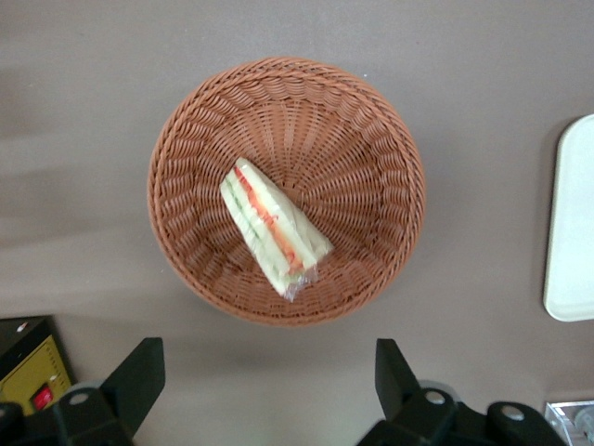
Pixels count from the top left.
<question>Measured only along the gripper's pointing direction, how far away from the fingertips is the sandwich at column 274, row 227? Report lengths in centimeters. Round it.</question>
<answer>19</answer>
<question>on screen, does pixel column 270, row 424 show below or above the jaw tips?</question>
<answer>below</answer>
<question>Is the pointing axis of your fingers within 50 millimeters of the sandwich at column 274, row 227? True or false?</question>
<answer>true</answer>
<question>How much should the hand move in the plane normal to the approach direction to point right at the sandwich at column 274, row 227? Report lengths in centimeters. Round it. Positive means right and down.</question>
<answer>[-1, -2]</answer>
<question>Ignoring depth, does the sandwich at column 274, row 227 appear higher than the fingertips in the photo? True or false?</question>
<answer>true</answer>
